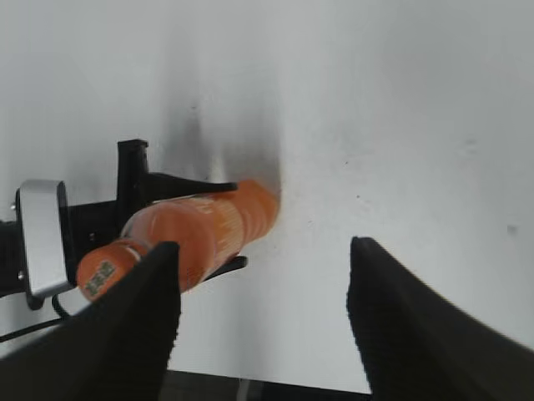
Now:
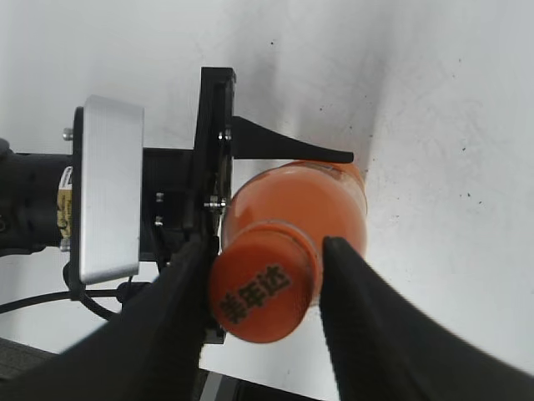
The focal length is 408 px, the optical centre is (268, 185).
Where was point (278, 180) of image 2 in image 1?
[146, 212]
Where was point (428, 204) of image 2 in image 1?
[330, 209]
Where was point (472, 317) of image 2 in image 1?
hidden
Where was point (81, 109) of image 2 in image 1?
[18, 190]
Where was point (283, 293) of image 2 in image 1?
[110, 275]
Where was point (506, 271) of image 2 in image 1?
[399, 252]
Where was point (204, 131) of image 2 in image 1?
[124, 186]
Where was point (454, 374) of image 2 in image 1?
on the gripper
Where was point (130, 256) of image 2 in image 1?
[60, 277]
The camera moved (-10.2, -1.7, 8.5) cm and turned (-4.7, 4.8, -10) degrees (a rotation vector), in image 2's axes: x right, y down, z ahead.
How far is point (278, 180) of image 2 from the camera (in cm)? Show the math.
In image 1: (146, 212)
Lens distortion: small
Corrected for the turn = (146, 212) rotated by (4.7, -4.8, 10) degrees = (108, 154)
Shift in x = 108 − 278 = -170 px
Pixels from centre = 108 − 268 = -160 px
Depth = (focal length × move right − pixels from centre × move ahead) ÷ shift = (408 × (-10.2) − (-160) × 8.5) ÷ (-170) = (-4161.6 − (-1360)) ÷ (-170) = -2801.6 ÷ (-170) = 16.5 cm
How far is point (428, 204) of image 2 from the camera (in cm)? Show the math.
In image 1: (330, 209)
Lens distortion: small
Corrected for the turn = (330, 209) rotated by (4.7, -4.8, 10) degrees = (293, 183)
Shift in x = 293 − 428 = -135 px
Pixels from centre = 293 − 268 = 25 px
Depth = (focal length × move right − pixels from centre × move ahead) ÷ shift = (408 × (-10.2) − 25 × 8.5) ÷ (-135) = (-4161.6 − 212.5) ÷ (-135) = -4374.1 ÷ (-135) = 32.4 cm
